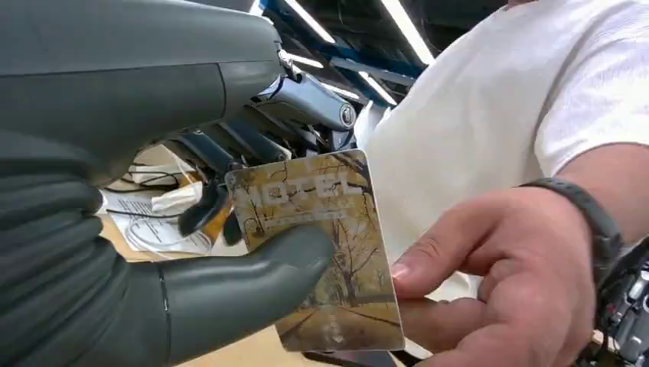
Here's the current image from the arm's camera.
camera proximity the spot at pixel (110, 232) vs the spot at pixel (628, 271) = spot at pixel (110, 232)
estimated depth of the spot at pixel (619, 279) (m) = 1.46
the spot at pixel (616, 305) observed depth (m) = 1.45
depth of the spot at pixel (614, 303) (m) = 1.45
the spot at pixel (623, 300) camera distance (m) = 1.43
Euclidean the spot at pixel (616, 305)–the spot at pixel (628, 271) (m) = 0.16
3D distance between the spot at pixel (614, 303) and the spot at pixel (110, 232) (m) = 1.93
